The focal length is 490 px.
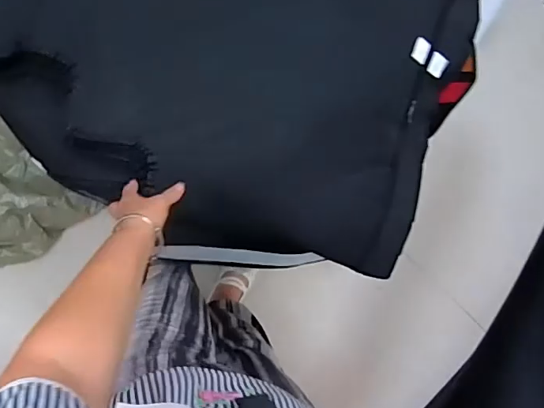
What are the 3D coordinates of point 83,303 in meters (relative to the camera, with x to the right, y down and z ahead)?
(-0.162, 0.086, 0.392)

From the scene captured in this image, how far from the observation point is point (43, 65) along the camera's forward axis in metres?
0.635

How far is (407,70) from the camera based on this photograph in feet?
2.344

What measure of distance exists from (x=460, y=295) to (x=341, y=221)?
3.374 ft

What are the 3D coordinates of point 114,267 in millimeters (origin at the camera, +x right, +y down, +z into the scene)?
(-156, 63, 462)

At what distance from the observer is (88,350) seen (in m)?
0.359

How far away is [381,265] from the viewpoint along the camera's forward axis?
0.829m

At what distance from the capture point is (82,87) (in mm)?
634

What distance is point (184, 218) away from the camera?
659 mm

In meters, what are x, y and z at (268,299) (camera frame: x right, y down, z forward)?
(-0.007, 0.261, 1.322)

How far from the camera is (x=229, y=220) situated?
667 millimetres

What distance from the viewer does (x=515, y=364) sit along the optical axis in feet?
1.818

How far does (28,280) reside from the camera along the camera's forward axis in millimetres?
1134
